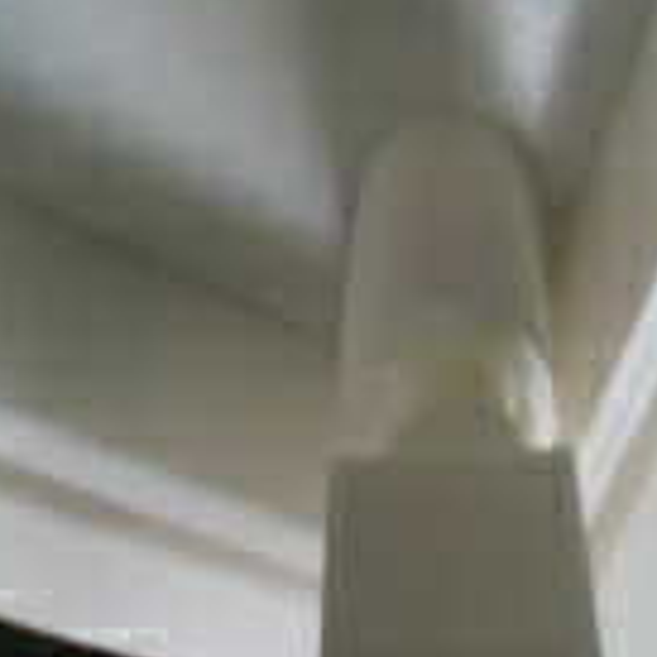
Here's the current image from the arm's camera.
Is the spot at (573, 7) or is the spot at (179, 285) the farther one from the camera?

spot at (179, 285)

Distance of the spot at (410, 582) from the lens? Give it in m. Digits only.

0.074

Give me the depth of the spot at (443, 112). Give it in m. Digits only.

0.122

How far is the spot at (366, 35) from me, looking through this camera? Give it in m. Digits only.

0.120

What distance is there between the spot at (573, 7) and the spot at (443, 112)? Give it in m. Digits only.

0.022

